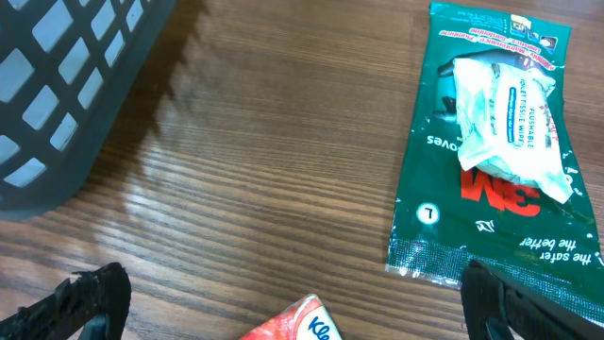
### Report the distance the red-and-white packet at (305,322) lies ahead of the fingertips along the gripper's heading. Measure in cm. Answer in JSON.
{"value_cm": 4.8}

